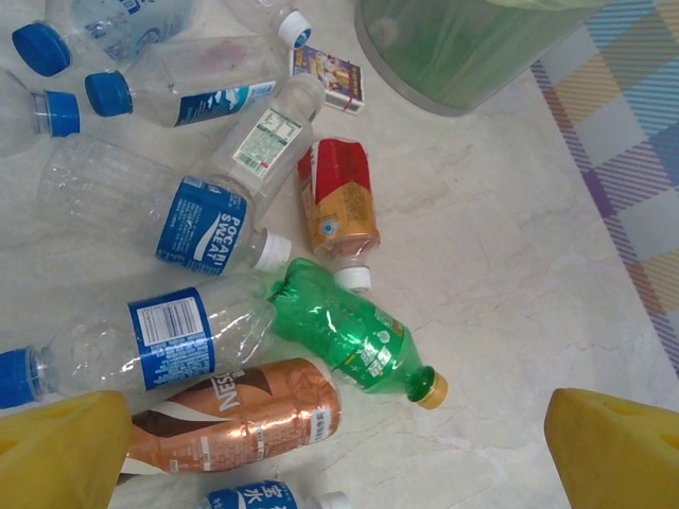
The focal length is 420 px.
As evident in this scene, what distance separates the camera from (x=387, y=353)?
29.9 centimetres

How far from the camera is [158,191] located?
266 millimetres

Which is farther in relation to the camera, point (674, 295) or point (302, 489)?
point (674, 295)

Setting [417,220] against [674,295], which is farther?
[674,295]

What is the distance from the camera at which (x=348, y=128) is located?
1.494ft

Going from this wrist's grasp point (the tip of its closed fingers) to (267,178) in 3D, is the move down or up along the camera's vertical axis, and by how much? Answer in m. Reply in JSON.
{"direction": "up", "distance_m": 0.092}

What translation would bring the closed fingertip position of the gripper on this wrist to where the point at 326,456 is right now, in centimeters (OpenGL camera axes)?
(-0.6, -11.6, -22.0)

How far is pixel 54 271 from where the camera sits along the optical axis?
0.901 feet

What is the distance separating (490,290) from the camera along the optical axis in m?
0.464

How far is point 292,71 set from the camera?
42.2 cm

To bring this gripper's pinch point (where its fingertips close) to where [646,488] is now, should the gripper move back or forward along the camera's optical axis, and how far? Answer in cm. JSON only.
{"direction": "back", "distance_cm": 2.8}

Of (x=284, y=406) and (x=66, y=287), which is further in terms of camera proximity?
(x=66, y=287)

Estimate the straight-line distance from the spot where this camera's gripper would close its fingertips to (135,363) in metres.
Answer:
0.180

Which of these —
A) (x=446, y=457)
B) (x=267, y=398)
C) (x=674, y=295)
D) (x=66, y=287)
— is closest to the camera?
(x=267, y=398)

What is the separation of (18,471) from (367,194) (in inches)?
12.25

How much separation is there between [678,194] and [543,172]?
0.217m

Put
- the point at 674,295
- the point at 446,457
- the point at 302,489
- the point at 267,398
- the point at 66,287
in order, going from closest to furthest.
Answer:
the point at 267,398, the point at 66,287, the point at 302,489, the point at 446,457, the point at 674,295

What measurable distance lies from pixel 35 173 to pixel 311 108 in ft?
0.734

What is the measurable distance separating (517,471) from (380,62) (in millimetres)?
470

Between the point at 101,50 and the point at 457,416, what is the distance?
430 millimetres

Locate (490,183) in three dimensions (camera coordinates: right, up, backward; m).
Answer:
(0.204, 0.093, -0.538)

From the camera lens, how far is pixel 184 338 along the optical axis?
0.243 meters

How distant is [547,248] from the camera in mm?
545

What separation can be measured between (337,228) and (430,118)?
0.277 metres

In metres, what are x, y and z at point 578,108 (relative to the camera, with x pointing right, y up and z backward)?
(0.439, 0.264, -0.739)

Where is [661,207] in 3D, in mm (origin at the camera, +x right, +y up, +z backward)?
(514, 76, -646)

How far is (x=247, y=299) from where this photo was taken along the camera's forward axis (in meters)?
0.271
